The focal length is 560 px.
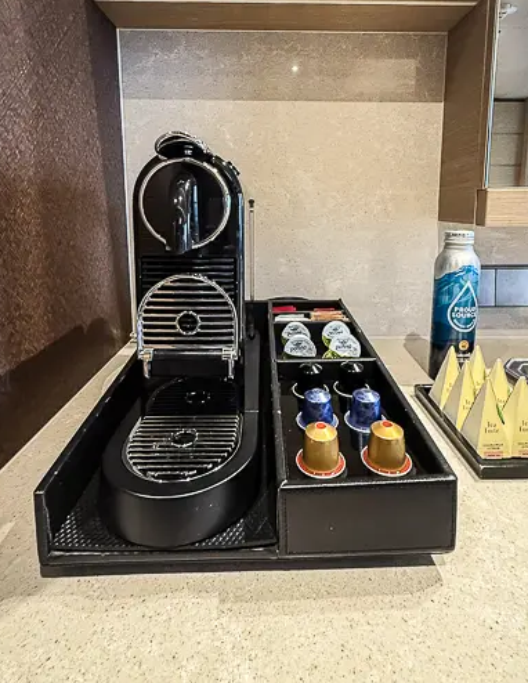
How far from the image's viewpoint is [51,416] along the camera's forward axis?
760 mm

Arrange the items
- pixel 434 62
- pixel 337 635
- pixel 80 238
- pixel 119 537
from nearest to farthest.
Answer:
pixel 337 635, pixel 119 537, pixel 80 238, pixel 434 62

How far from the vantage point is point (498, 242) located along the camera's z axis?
42.5 inches

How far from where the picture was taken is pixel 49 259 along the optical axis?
0.75 metres

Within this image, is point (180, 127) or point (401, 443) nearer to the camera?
point (401, 443)

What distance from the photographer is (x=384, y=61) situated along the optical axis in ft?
3.39

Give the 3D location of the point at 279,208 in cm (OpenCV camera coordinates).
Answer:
(3, -26, 109)

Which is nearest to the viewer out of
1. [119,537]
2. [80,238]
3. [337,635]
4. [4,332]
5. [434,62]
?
[337,635]

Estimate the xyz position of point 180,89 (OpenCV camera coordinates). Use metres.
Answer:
(-0.15, -0.47, 1.05)

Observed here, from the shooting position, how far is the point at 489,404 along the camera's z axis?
0.62 meters

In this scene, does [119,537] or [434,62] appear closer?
[119,537]

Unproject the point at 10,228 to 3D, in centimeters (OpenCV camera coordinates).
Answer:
(-29, -13, 65)

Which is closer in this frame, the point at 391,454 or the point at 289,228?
the point at 391,454

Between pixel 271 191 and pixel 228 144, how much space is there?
118 millimetres

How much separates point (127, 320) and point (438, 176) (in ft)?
2.18

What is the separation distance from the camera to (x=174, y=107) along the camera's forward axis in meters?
1.05

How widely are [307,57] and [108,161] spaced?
0.41 metres

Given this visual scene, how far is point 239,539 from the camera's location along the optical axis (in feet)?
1.54

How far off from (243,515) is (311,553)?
0.08m

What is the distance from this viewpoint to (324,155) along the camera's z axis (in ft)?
3.50

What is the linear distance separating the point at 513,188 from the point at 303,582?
626 millimetres

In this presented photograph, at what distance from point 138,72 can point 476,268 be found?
70 centimetres

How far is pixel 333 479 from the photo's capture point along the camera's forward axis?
475 millimetres
